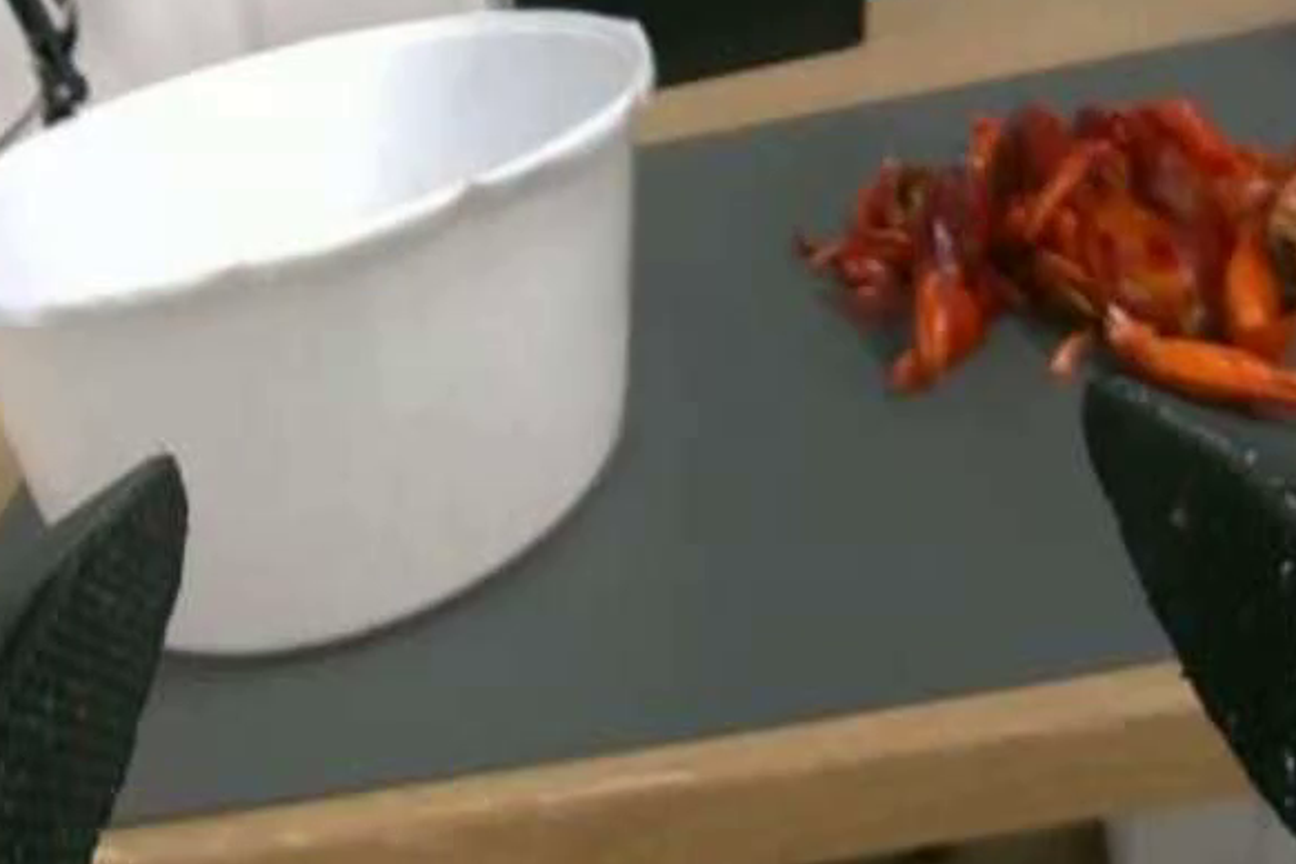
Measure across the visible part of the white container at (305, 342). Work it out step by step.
Physical size ≈ 19.4 cm
Opposite edges: (10, 437), (627, 241)
Apparent size = √((627 − 10)² + (437 − 241)²) = 647 px
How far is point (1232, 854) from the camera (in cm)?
89.2
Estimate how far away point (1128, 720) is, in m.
0.27
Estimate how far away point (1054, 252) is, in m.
0.40
